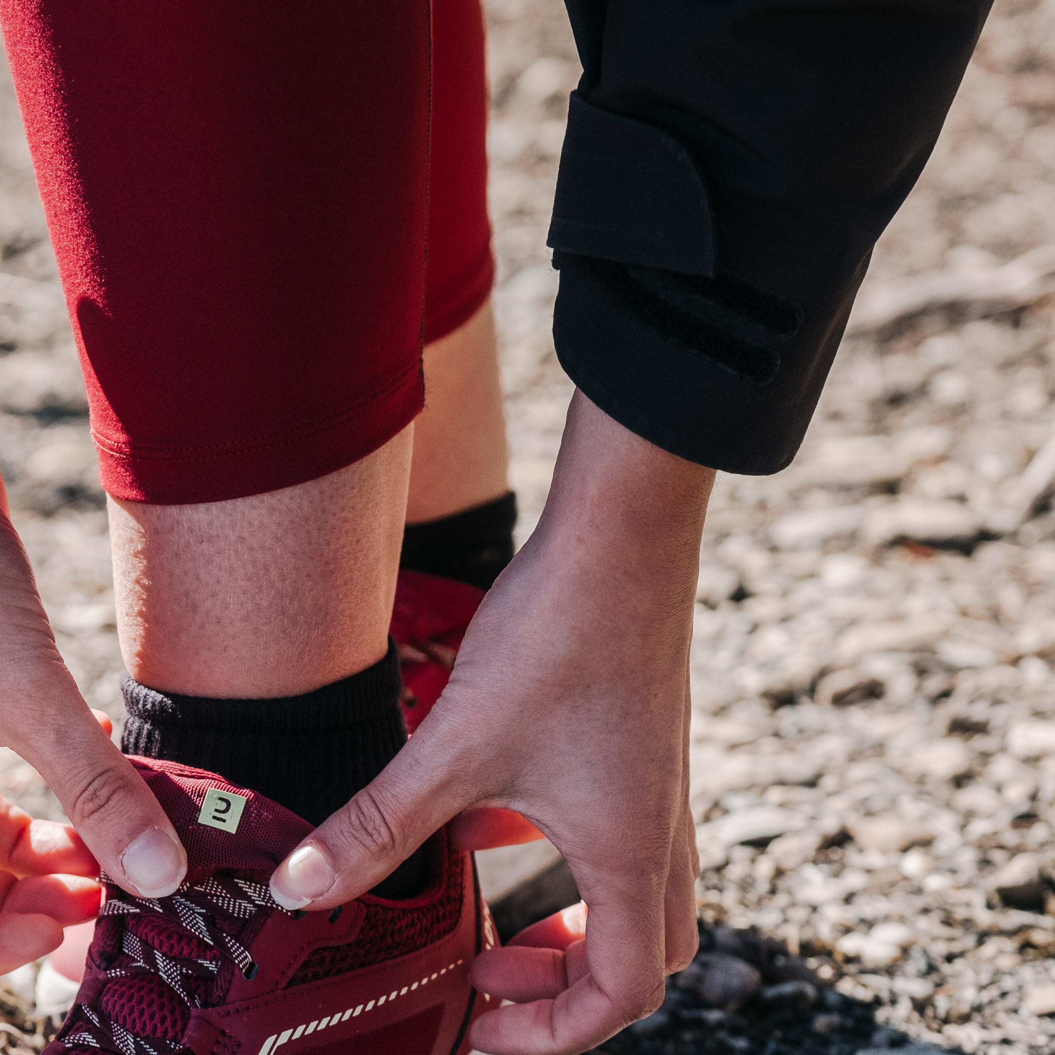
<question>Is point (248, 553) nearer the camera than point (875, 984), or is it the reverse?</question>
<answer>point (248, 553)</answer>
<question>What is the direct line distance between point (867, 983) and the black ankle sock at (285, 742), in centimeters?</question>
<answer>about 25.9 centimeters</answer>
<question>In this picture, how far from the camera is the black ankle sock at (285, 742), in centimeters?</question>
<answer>about 53.5 centimeters</answer>
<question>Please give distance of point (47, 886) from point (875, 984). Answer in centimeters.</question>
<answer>about 28.5 centimeters</answer>
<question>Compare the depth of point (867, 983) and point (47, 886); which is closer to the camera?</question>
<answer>point (47, 886)</answer>
